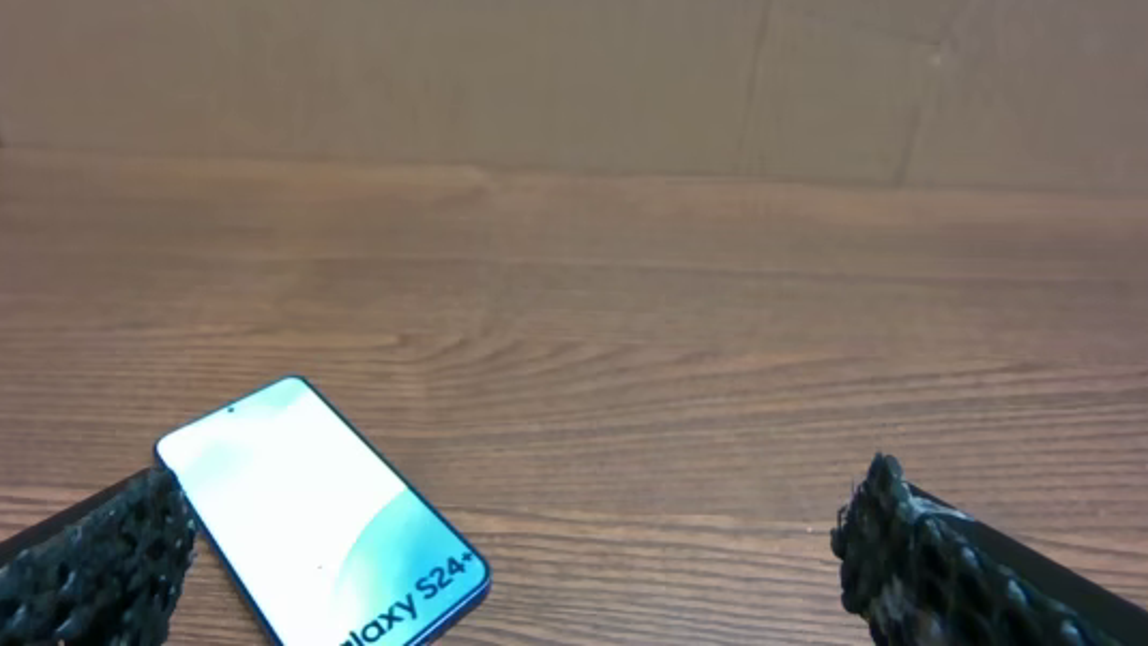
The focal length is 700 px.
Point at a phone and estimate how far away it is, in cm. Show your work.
Pixel: (359, 571)
Opposite edges: (234, 578), (397, 475)
Size in pixels = √((397 - 234)² + (578 - 475)²) = 193 px
Physical size ≈ 7.2 cm
Distance = focal length · physical size / size in pixels = 700 · 7.2 / 193 = 26.1 cm
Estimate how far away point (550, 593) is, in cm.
26.6
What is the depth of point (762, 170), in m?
0.615
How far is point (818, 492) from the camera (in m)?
0.312
